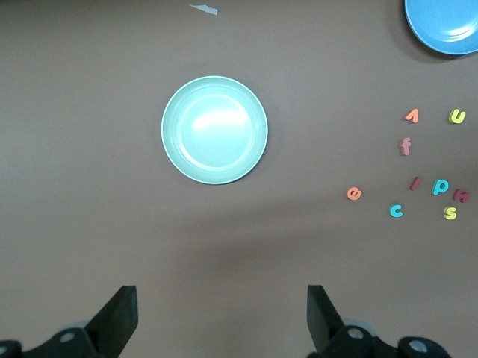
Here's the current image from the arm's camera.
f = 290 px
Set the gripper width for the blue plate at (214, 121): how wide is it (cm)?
19.6 centimetres
